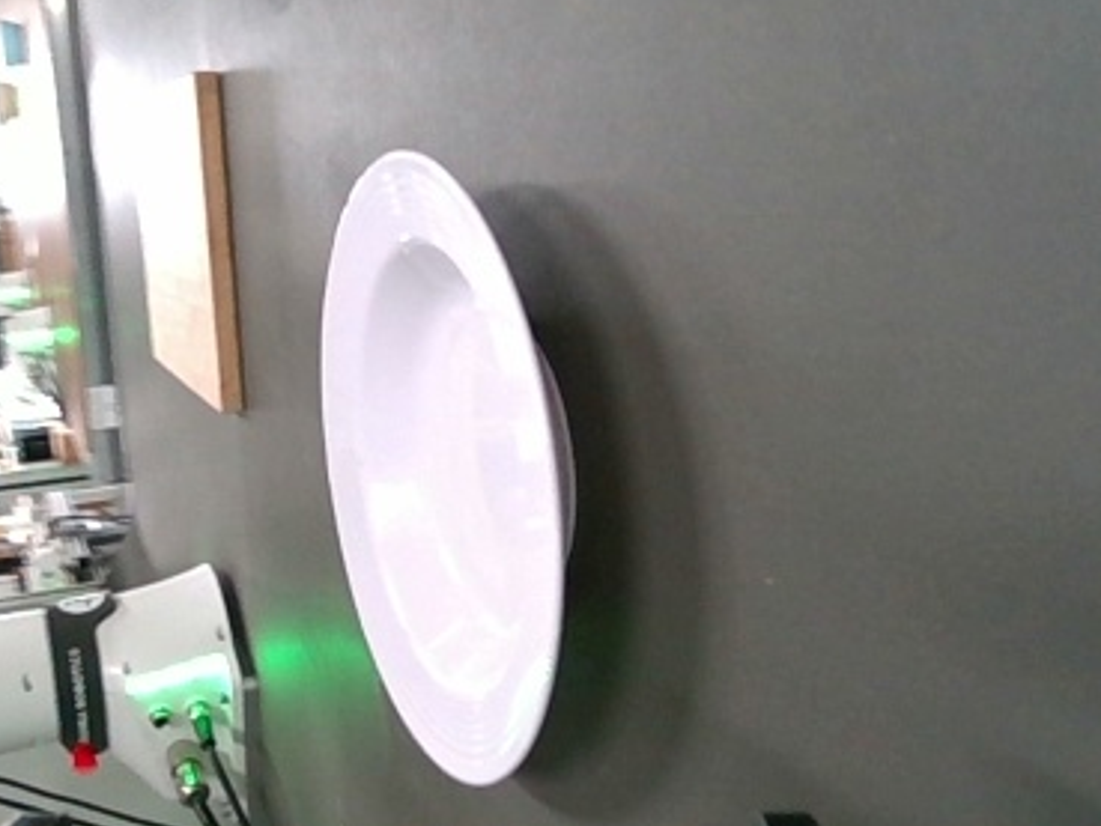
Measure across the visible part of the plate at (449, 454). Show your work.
Real size ≈ 20.5 cm
Edge pixels: (410, 154), (489, 781)
Size in pixels = √((489 − 410)² + (781 − 154)²) = 632 px
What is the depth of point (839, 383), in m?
0.251
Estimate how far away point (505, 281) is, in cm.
31.3
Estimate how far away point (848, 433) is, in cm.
25.0
